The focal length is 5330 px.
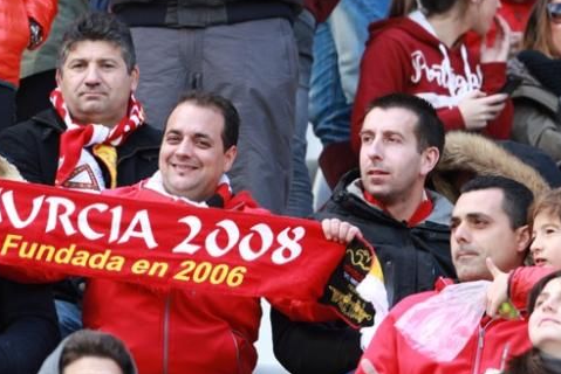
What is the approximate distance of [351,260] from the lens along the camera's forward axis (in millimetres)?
18178

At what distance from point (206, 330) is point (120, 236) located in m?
0.45

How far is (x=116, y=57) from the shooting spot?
1949 centimetres

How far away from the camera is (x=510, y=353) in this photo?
16.8 metres

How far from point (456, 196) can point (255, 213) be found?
222 centimetres

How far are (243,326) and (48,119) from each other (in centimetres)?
168

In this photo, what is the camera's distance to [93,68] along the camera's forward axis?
63.7 ft

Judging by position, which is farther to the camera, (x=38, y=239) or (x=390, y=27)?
(x=390, y=27)

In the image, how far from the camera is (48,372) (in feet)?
50.6

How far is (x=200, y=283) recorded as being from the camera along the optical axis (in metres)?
18.2

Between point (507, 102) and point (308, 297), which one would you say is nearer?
point (308, 297)

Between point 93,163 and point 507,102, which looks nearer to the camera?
point 93,163

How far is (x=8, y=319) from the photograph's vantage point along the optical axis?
719 inches

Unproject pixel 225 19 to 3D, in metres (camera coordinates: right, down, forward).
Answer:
(-0.21, -0.65, 20.74)

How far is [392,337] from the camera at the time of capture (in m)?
17.4

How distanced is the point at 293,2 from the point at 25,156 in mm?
1817

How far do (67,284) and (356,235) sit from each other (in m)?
1.26

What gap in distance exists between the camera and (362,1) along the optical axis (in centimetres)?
2412

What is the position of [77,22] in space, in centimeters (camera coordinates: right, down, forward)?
(-75, -61, 1980)

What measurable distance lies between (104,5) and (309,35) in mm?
2741

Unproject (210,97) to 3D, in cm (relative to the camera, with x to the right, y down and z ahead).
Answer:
(-25, -32, 1897)
